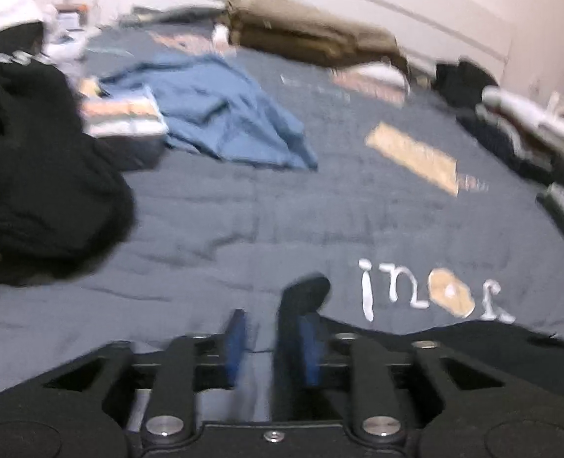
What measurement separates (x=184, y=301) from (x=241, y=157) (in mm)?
234

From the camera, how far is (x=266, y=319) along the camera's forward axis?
26.3cm

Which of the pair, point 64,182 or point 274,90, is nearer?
point 64,182

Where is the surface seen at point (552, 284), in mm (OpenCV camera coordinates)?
(389, 79, 422)

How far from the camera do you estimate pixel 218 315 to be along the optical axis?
0.253m

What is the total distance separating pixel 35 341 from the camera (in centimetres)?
18.5

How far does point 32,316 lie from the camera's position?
0.197 metres

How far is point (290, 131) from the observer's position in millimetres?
492

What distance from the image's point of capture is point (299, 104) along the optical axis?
0.719 meters

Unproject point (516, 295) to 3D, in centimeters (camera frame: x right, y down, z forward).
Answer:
(28.5, 8.0, 37.9)

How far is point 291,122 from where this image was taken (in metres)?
0.496

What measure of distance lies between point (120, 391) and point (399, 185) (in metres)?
0.521

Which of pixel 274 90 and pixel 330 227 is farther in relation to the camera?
pixel 274 90

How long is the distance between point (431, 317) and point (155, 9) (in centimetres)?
148.7

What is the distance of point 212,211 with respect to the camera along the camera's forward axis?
350 mm

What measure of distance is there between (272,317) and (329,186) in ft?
0.773

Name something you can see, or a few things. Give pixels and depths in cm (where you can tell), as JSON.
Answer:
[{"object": "crumpled blue garment", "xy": [225, 116], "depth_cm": 48.8}, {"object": "bed", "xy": [215, 225], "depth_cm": 33.2}, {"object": "dark garment", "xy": [487, 349]}]

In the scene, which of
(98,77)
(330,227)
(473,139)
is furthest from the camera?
(473,139)
